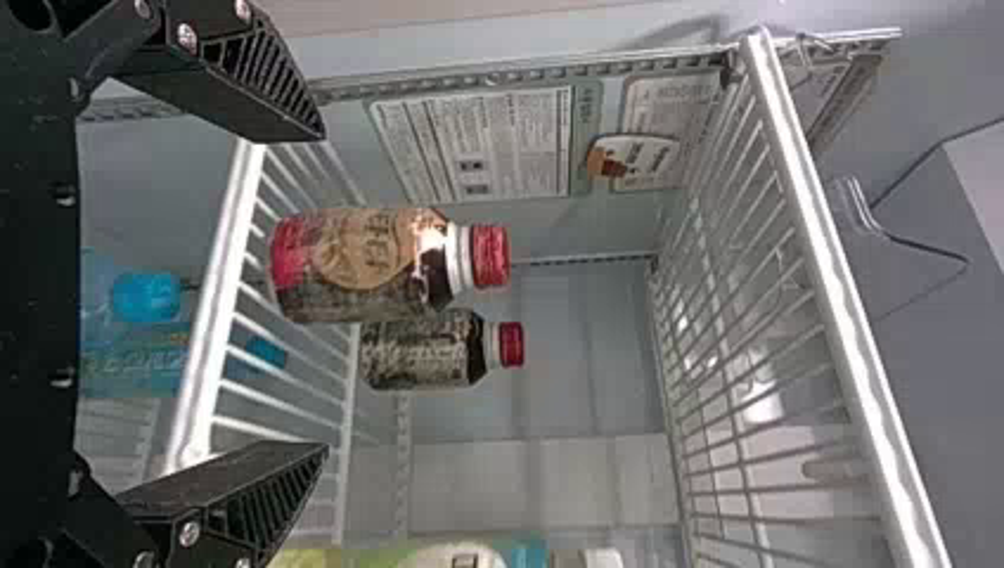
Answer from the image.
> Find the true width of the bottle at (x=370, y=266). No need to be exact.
Roughly 6cm.
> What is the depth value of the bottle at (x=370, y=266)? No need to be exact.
Around 27cm.
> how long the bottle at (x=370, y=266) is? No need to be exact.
My estimate is 13cm.
